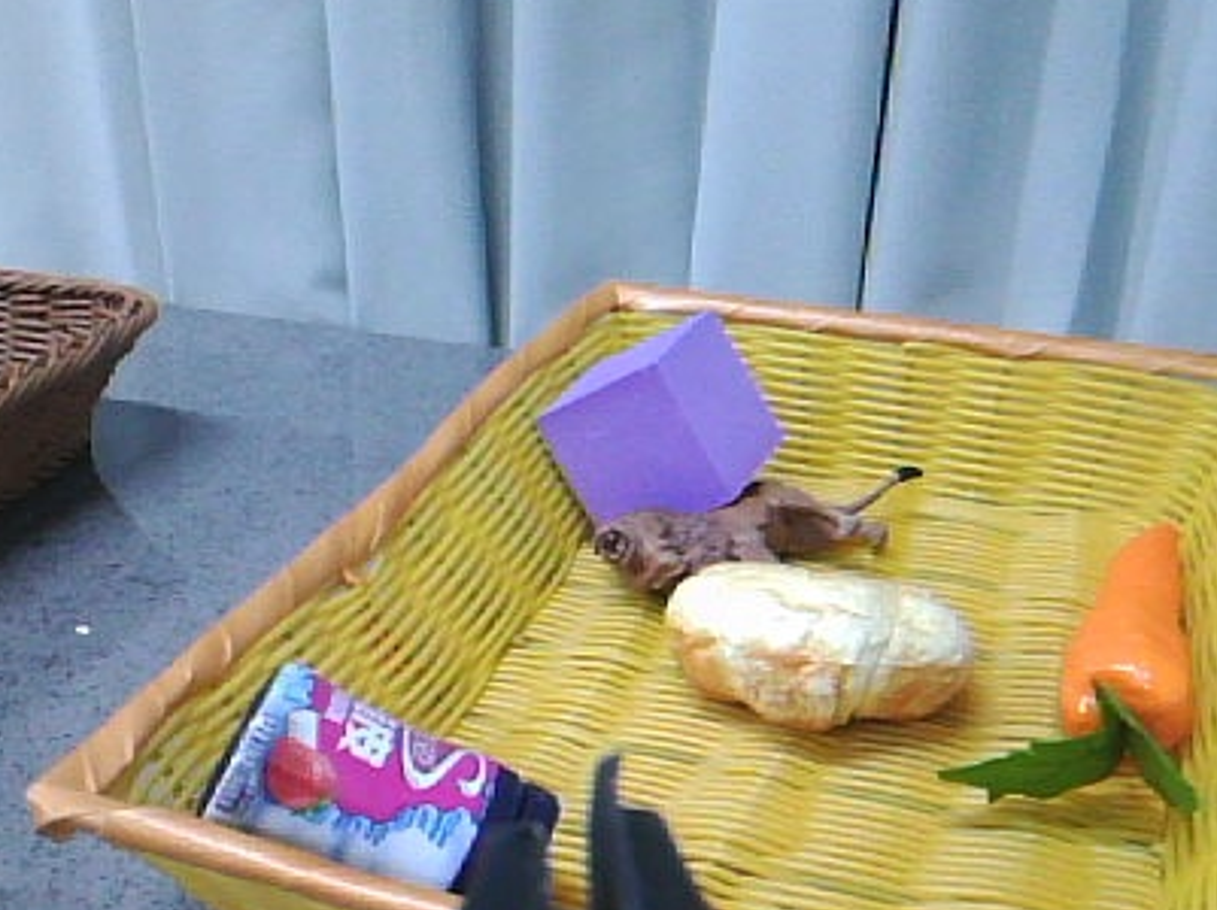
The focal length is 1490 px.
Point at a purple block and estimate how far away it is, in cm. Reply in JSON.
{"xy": [654, 420], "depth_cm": 53.6}
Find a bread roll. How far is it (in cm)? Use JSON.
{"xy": [817, 644], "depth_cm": 44.8}
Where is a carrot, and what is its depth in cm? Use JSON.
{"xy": [1130, 632], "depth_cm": 46.4}
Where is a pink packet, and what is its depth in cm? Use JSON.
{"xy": [374, 778], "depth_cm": 35.7}
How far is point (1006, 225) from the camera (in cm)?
72.5
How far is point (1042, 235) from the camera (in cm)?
71.5
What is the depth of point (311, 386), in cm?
76.3
